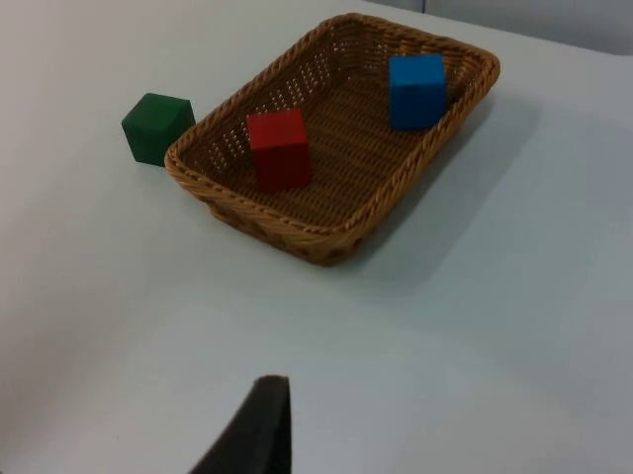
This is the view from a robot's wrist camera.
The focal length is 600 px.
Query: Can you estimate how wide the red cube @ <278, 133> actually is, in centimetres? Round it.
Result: 5 centimetres
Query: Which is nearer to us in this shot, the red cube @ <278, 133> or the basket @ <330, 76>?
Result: The red cube is nearer the lens.
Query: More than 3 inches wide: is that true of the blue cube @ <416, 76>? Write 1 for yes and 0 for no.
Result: 0
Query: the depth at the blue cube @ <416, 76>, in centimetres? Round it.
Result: Roughly 56 centimetres from the viewpoint.
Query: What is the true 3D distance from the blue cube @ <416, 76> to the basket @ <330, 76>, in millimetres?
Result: Best guess: 117 millimetres.
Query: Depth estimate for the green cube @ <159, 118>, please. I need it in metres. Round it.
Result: Depth: 0.57 metres.
